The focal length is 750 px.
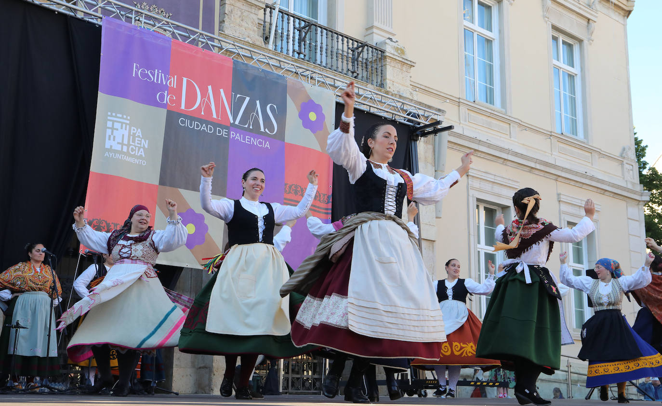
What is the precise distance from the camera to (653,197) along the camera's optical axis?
64.1 feet

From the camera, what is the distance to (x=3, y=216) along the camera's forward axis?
6.58m

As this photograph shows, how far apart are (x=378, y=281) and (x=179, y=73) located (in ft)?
14.3

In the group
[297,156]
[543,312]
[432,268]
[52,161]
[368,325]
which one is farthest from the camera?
[432,268]

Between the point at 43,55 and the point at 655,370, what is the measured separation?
643 cm

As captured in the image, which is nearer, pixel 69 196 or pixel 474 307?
pixel 69 196

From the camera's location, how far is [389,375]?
6250mm

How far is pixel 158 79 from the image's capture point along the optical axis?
7594 mm

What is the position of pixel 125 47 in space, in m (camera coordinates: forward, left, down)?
(7.32, 2.01, -1.52)

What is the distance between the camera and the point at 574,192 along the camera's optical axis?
47.0 feet

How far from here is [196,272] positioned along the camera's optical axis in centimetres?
831

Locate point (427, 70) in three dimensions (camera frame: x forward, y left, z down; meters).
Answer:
(12.30, -1.58, -2.17)

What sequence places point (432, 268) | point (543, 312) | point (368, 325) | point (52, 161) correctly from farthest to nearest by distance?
point (432, 268) > point (52, 161) > point (543, 312) > point (368, 325)

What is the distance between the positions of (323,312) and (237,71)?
4.66 metres

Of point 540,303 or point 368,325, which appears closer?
point 368,325

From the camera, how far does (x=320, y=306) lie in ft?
14.3

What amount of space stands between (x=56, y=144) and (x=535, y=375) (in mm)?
4733

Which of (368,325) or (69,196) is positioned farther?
(69,196)

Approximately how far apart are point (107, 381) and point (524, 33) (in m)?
11.2

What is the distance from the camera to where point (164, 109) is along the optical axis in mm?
7629

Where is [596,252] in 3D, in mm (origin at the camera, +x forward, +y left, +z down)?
(14484, -5122, 952)

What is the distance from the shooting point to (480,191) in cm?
1259

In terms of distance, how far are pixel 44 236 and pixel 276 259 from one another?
275 centimetres
